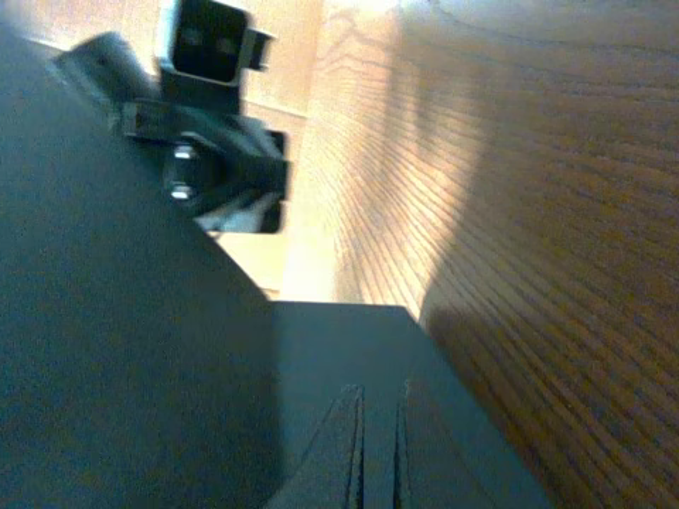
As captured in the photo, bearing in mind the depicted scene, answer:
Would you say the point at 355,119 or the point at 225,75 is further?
the point at 355,119

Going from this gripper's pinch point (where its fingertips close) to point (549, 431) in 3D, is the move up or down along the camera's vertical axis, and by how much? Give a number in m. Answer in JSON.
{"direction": "down", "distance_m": 0.027}

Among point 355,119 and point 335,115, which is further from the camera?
point 335,115

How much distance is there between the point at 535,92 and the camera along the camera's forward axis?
0.180 m

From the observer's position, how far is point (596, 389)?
0.447 ft

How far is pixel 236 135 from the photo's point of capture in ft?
0.722

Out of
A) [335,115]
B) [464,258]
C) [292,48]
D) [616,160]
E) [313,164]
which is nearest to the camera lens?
[616,160]

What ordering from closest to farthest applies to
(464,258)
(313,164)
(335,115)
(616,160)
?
(616,160) → (464,258) → (335,115) → (313,164)

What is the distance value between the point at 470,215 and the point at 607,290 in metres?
0.095

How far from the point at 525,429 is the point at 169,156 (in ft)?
0.690

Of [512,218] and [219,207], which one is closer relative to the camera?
[512,218]

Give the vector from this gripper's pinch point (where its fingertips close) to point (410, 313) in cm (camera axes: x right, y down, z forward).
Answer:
(4.1, 0.2, 19.1)

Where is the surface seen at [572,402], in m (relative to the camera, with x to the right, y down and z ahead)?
(0.076, 0.048, 0.146)

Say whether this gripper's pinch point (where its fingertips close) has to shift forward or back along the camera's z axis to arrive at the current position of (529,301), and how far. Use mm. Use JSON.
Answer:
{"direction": "forward", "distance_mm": 78}

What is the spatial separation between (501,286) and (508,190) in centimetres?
4.1

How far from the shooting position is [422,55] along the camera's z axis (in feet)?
1.015

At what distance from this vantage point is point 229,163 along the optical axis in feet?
0.685

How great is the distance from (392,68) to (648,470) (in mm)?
333

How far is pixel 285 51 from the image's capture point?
872 millimetres

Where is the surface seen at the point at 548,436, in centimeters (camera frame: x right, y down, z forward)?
(7.2, 6.3, 15.6)

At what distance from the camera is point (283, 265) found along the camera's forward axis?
1.012 metres

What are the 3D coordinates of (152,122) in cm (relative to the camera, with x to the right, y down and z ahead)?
(-9.6, -6.8, 24.0)

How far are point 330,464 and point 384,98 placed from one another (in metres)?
0.371

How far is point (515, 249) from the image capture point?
7.24 inches

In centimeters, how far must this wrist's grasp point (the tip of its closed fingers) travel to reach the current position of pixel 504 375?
11.0

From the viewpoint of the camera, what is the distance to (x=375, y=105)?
41.7 cm
